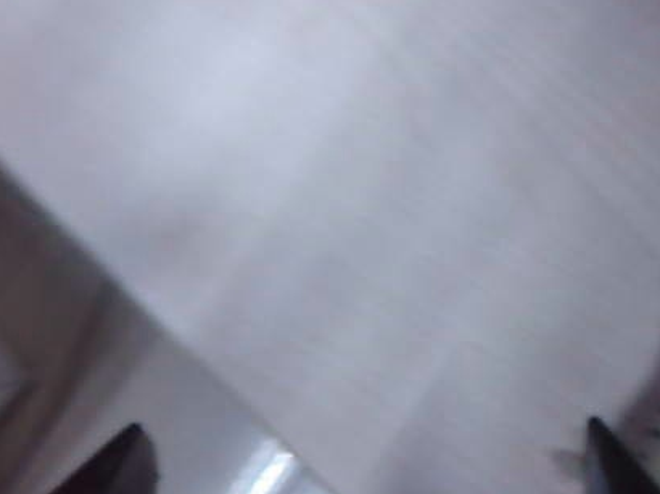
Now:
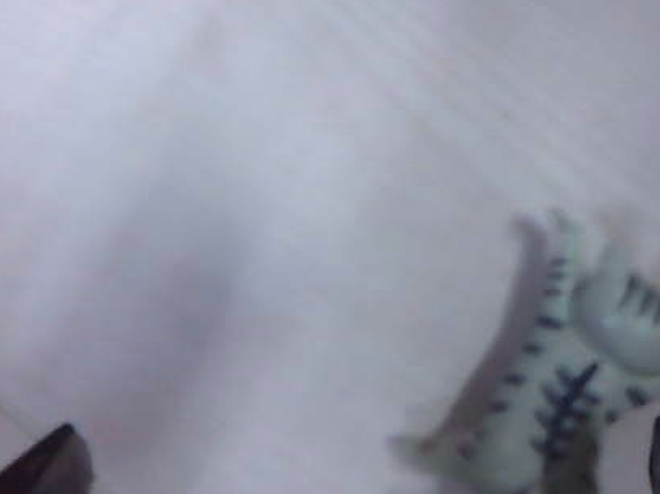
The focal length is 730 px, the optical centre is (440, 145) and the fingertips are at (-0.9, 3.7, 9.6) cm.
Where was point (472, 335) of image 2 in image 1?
[630, 371]
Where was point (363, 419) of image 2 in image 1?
[528, 432]
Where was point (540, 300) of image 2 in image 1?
out of view
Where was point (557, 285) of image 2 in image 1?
out of view
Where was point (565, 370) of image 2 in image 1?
out of view
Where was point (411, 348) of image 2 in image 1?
[574, 377]
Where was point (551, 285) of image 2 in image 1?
out of view
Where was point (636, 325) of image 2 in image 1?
out of view
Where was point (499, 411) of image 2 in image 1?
[658, 438]
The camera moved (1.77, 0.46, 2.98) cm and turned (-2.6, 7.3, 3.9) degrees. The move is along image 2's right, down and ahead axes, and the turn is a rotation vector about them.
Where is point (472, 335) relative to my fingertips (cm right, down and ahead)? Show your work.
In image 1: (630, 371)
Lens distortion: small
Without the rotation = (630, 371) rotated by (2.6, -7.3, -3.9) degrees = (545, 320)
Disparity in x = 545 - 472 = 73 px
Pixels from centre = 545 - 440 = 105 px
Depth = (focal length * move right - pixels from centre * move ahead) / disparity = (730 * 1.77 - 105 * 2.98) / 73 = (1292.1 - 312.9) / 73 = 979.2 / 73 = 13.4 cm
Right of the camera = (x - centre x) * depth / focal length = (472 - 440) * 13.4 / 730 = 0.6 cm
Down from the camera = (y - centre y) * depth / focal length = (335 - 145) * 13.4 / 730 = 3.5 cm
Offset = (right, down, depth) - fingertips = (0.6, 3.5, 13.4) - (-0.9, 3.7, 9.6) = (1.5, -0.2, 3.8) cm
Would the fingertips close on that exact spot? no
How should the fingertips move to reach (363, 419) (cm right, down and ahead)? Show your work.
In image 1: (528, 432)
Lens distortion: small
Without the rotation = (528, 432) rotated by (2.6, -7.3, -3.9) degrees = (452, 389)
Disparity in x = 452 - 363 = 89 px
Pixels from centre = 452 - 440 = 12 px
Depth = (focal length * move right - pixels from centre * move ahead) / disparity = (730 * 1.77 - 12 * 2.98) / 89 = (1292.1 - 35.76) / 89 = 1256.34 / 89 = 14.1 cm
Right of the camera = (x - centre x) * depth / focal length = (363 - 440) * 14.1 / 730 = -1.5 cm
Down from the camera = (y - centre y) * depth / focal length = (419 - 145) * 14.1 / 730 = 5.3 cm
Offset = (right, down, depth) - fingertips = (-1.5, 5.3, 14.1) - (-0.9, 3.7, 9.6) = (-0.6, 1.6, 4.5) cm
Would the fingertips close on that exact spot? no
